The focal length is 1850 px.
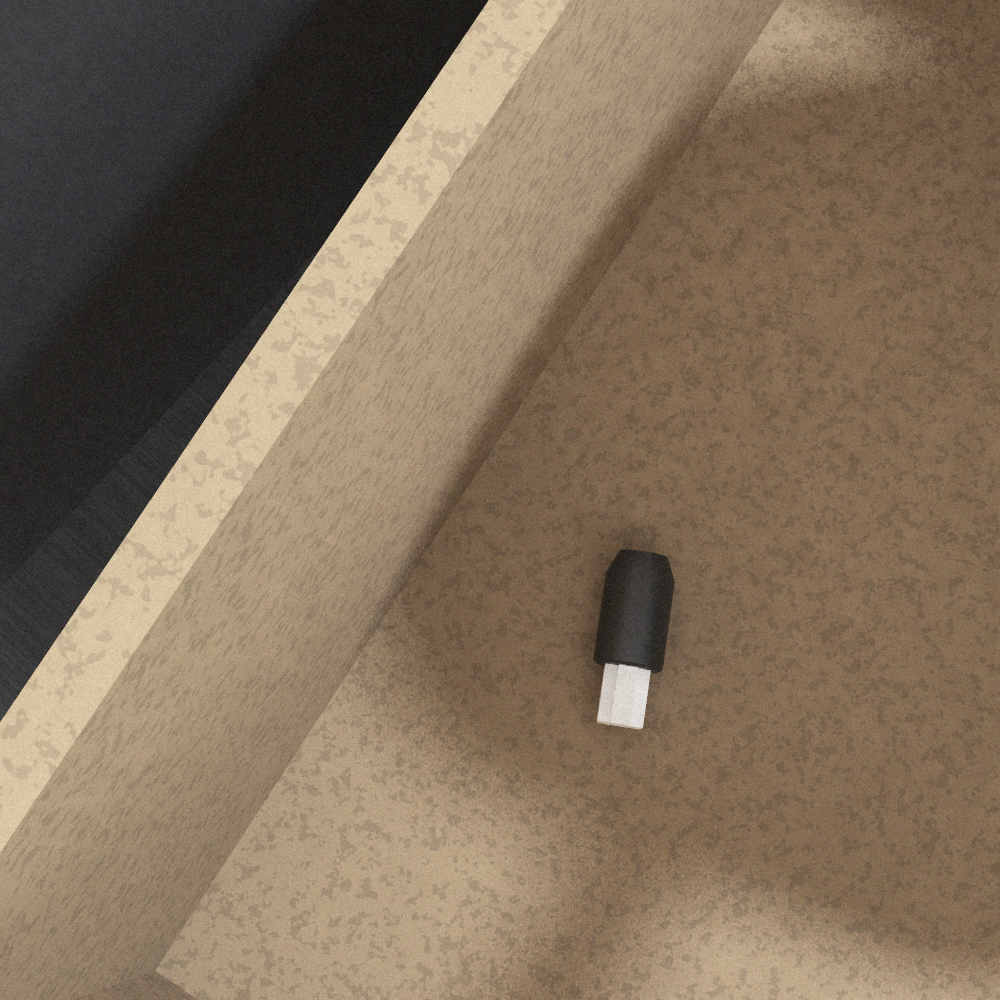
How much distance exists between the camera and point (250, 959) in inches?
18.38

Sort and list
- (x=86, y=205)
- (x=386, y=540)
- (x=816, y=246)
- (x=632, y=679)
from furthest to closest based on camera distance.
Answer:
(x=816, y=246) > (x=632, y=679) > (x=386, y=540) > (x=86, y=205)

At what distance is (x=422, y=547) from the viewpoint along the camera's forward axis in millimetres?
474

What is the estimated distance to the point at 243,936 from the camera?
468 mm

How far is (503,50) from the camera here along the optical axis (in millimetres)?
280

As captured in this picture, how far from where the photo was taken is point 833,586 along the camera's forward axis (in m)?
0.483

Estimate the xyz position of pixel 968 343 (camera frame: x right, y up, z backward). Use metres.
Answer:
(0.125, 0.042, -0.494)

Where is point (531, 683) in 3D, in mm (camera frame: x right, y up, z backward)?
(8, -47, -479)

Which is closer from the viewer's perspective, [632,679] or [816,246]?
[632,679]

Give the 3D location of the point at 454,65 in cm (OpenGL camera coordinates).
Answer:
(-0.7, 6.6, -27.9)

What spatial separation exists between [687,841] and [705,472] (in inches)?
3.78

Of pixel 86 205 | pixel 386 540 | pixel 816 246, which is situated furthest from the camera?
pixel 816 246

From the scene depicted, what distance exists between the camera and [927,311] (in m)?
0.496

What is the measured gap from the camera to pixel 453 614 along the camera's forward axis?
1.583 feet

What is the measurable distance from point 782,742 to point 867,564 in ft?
0.170

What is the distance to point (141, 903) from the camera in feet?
1.280

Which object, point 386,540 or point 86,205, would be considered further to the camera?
point 386,540

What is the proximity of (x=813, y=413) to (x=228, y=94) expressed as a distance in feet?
0.611

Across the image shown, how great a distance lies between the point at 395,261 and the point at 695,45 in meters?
0.169

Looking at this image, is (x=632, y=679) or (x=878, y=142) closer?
(x=632, y=679)

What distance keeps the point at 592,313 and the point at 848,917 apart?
6.71 inches

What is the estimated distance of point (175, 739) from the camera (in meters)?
0.325
